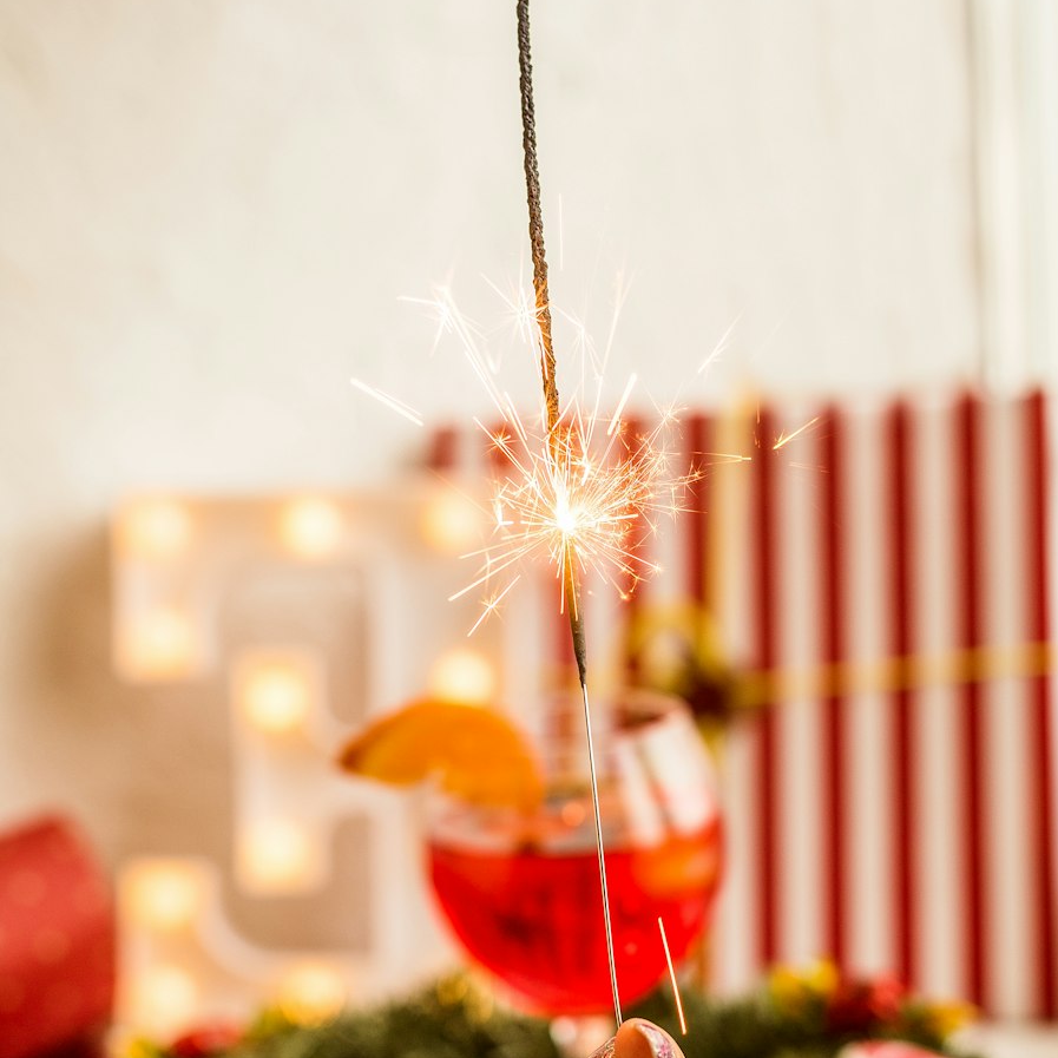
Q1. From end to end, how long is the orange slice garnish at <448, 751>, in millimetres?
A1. About 59 millimetres.

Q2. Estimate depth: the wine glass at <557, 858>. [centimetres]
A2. Roughly 81.4 centimetres from the viewpoint.

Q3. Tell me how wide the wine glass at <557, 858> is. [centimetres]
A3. 9.7 centimetres wide.

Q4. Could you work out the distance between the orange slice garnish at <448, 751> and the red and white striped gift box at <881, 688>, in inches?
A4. 18.5 inches

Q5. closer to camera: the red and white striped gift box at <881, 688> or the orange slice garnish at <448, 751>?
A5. the orange slice garnish

